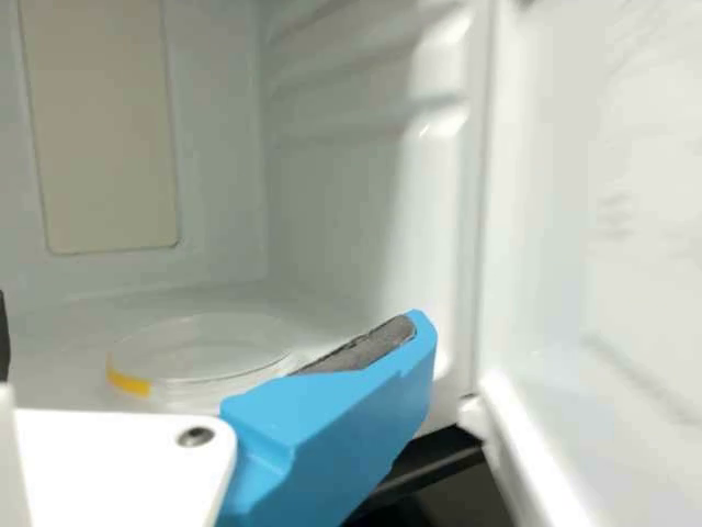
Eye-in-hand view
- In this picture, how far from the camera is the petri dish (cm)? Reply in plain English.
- The camera sees the petri dish at a depth of 24.0 cm.
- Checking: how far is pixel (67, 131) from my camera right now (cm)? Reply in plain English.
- From where the picture was taken, pixel (67, 131) is about 38.3 cm away.
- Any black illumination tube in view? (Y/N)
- N
